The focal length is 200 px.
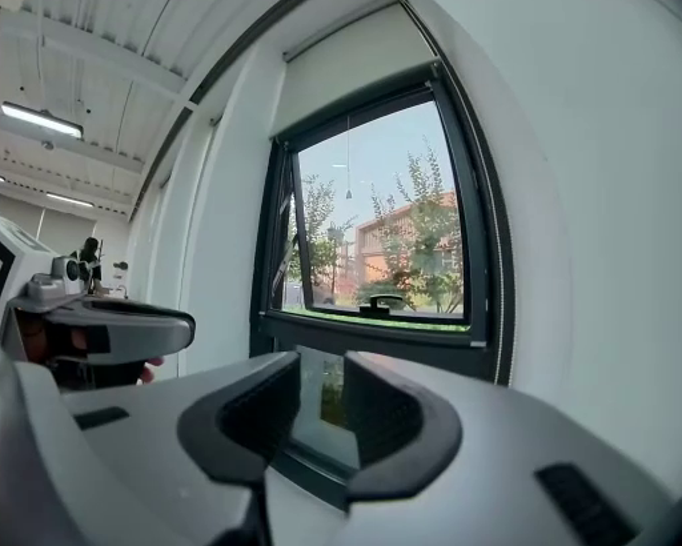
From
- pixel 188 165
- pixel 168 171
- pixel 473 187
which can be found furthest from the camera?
pixel 168 171

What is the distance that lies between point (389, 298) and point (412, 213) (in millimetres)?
306

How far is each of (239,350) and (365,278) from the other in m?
0.53

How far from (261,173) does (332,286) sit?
0.56 meters

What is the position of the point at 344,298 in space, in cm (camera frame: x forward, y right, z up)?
(82.0, 1.4, -10.6)

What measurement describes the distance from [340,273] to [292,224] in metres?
0.31

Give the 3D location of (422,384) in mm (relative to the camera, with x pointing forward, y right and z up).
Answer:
(76, 34, -45)

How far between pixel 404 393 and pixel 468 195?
0.48 m

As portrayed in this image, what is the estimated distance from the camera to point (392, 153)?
2.091 ft

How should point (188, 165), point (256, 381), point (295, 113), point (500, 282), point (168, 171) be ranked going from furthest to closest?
point (168, 171), point (188, 165), point (295, 113), point (500, 282), point (256, 381)

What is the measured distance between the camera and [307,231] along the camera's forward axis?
87.7cm

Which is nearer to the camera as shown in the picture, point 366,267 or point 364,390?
point 364,390

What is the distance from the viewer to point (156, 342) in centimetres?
10.4

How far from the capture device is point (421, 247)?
2.101 ft

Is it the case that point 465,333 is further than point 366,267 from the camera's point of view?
No

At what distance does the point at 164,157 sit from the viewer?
1650mm

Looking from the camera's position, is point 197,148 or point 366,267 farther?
point 197,148

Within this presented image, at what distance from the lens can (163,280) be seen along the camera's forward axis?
1045 mm

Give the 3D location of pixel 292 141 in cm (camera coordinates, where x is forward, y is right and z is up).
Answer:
(75.3, -20.5, 57.2)

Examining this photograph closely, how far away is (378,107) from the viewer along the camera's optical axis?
0.56 m

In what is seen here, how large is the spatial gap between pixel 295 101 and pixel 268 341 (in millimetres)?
1027

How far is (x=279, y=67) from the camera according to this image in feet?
2.46

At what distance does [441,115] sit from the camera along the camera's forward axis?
1.450 ft
